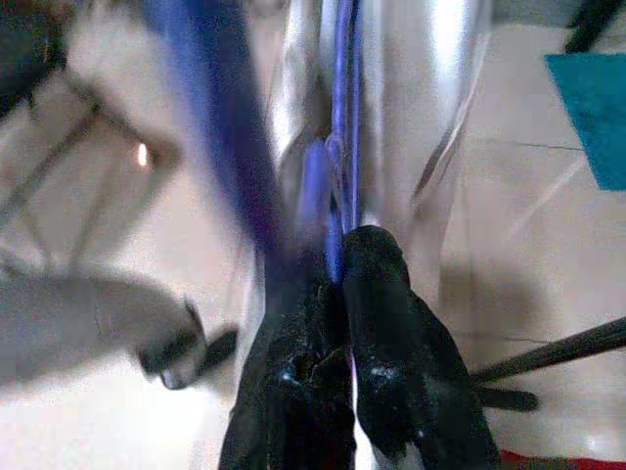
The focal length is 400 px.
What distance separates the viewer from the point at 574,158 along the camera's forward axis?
42.84 inches

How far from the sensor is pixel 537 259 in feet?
3.068

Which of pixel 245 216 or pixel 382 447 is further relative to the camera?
pixel 245 216

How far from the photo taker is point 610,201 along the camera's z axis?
1.013 metres

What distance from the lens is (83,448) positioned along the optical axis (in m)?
0.780

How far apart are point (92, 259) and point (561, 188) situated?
1207 millimetres

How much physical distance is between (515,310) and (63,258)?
3.496 ft

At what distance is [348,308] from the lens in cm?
6.9

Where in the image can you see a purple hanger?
[337, 147]

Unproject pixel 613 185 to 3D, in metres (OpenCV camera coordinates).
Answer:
(0.795, -0.123, 1.038)

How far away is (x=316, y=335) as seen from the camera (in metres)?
0.066

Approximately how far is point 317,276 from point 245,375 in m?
0.025

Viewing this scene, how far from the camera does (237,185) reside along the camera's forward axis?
0.098 meters

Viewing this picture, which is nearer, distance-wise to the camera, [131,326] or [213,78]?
[213,78]

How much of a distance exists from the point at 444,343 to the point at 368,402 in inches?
0.65

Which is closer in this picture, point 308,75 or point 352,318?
point 352,318

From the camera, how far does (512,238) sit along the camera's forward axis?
963mm

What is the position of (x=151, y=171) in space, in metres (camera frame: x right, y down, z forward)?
(-0.450, -0.164, 1.065)
